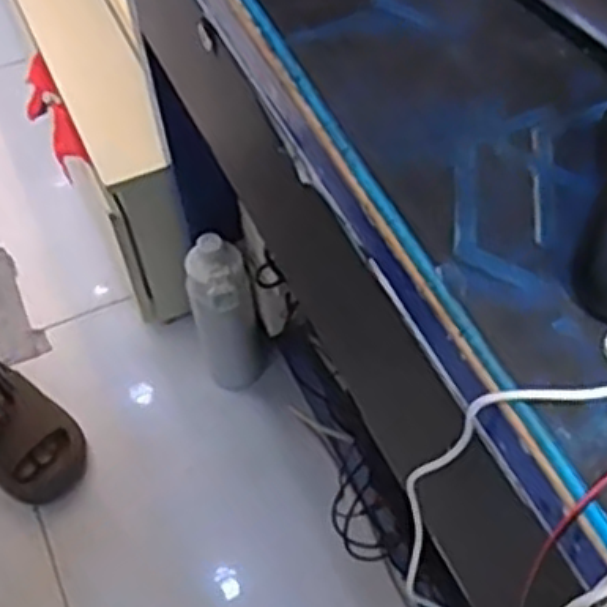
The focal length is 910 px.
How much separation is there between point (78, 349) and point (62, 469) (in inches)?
8.49

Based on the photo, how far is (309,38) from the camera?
1.744 ft

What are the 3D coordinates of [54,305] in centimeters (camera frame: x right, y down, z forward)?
(-49.2, 0.3, 185.2)

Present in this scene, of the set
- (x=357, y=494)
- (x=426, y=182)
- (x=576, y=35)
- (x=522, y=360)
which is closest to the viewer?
(x=522, y=360)

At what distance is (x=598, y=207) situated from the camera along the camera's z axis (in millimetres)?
421

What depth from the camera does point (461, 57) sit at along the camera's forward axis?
514mm

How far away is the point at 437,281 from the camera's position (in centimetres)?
42.9

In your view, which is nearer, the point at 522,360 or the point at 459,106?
the point at 522,360

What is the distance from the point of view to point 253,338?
132.5 centimetres

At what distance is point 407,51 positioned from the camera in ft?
1.709

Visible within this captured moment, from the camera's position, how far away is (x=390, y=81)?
50.9 centimetres

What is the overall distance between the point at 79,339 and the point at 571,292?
110.9cm

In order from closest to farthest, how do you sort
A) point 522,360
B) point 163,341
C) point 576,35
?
point 522,360, point 576,35, point 163,341

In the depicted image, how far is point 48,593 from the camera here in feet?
4.191

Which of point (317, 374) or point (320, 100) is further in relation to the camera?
point (317, 374)

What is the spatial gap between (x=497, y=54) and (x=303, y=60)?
0.110m

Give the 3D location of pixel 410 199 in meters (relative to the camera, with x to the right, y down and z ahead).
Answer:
(0.054, -0.052, 0.456)

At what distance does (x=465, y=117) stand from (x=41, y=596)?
3.396 ft

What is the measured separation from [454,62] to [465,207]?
0.109m

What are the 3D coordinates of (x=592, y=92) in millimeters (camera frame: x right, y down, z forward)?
(157, -115, 489)

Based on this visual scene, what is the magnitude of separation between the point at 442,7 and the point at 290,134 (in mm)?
117

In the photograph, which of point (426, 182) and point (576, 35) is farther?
point (576, 35)

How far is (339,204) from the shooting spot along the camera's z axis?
19.81 inches
